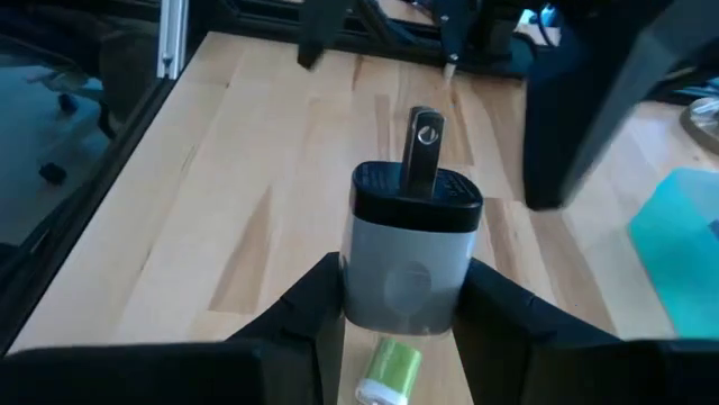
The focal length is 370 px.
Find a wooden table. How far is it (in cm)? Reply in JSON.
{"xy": [225, 169], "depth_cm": 31.9}
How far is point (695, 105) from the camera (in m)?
0.48
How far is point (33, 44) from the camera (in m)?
0.93
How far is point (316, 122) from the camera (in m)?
0.38
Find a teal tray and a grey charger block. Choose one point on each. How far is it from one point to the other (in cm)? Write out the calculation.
Teal tray: at (680, 243), depth ≈ 29.0 cm
Grey charger block: at (407, 270), depth ≈ 7.9 cm
Gap across the image ≈ 24.5 cm
Depth gap = 29.0 − 7.9 = 21.1 cm
Straight-line distance = √(gap across the image² + depth gap²) = √(24.5² + 21.1²) = 32.3 cm
